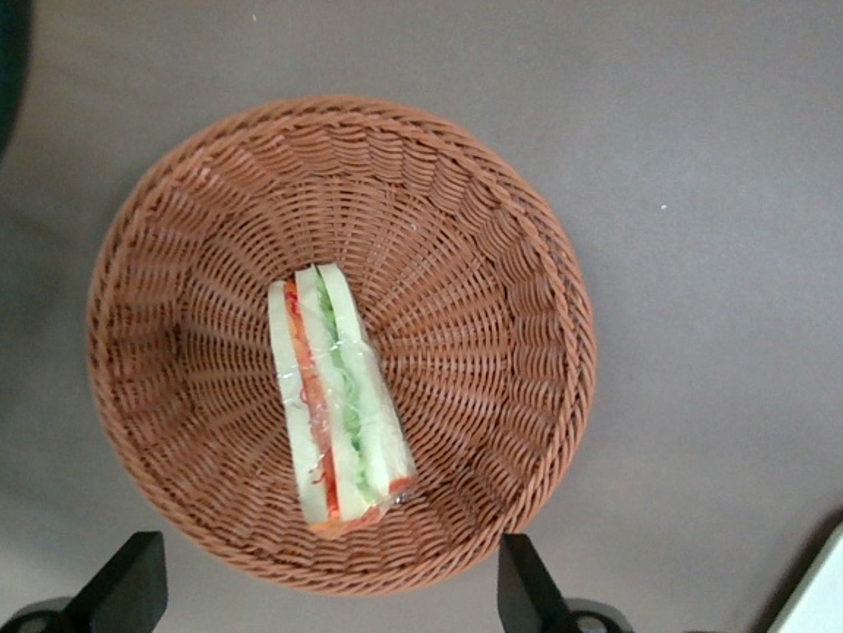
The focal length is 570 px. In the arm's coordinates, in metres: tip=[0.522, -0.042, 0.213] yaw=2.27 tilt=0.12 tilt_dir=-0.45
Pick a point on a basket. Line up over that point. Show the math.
Basket: at (492, 249)
Spot straight below the gripper: (380, 409)
Offset right in the picture ≈ 0.059 m
Offset up in the picture ≈ 0.077 m
Picture right, in the arm's axes = (cos(yaw), sin(yaw)) = (cos(2.27), sin(2.27)) = (-0.644, 0.765)
Picture up, in the arm's axes = (-sin(yaw), cos(yaw)) = (-0.765, -0.644)
Move = offset right × picture right + offset up × picture up = 0.059 × (-0.644, 0.765) + 0.077 × (-0.765, -0.644) = (-0.097, -0.004) m
Goal = tip + move = (0.522, -0.042) + (-0.097, -0.004) = (0.425, -0.046) m
Length of the move = √((-0.097)² + (-0.004)²) = 0.097 m
Already lined up (within 0.02 m)? 0.097 ≥ 0.02, so no
